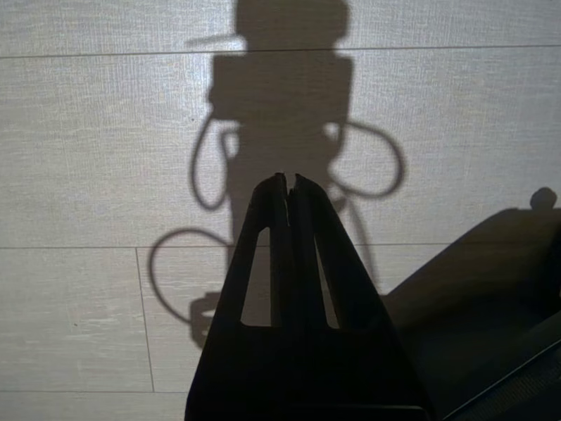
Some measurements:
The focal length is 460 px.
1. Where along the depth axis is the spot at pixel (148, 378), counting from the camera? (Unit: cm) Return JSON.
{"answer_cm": 54.1}
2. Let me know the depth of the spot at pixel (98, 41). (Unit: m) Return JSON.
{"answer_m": 0.405}
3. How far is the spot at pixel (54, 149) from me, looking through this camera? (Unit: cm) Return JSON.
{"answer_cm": 43.7}
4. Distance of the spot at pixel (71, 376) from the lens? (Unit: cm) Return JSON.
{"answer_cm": 53.7}
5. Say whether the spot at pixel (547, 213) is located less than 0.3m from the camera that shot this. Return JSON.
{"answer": false}
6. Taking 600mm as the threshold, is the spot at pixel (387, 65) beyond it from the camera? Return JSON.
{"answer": false}
